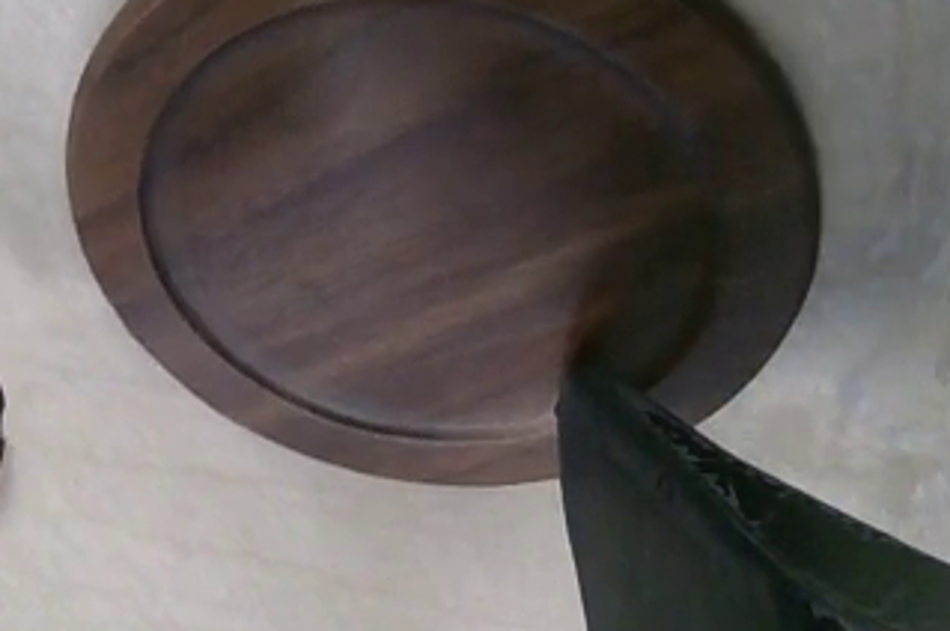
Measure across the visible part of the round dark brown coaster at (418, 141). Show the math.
True span ≈ 8.6 cm
Edges: (69, 183), (814, 183)
Span in pixels = 814 - 69 = 745 px
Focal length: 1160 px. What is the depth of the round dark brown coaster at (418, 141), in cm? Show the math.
Distance = focal length * true span / span in pixels = 1160 * 8.6 / 745 = 13.4 cm
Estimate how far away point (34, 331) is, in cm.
17.2
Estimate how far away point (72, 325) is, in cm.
16.9
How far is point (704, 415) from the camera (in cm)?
14.6
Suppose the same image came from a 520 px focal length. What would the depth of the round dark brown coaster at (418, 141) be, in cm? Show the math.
Distance = focal length * true span / span in pixels = 520 * 8.6 / 745 = 6.0 cm
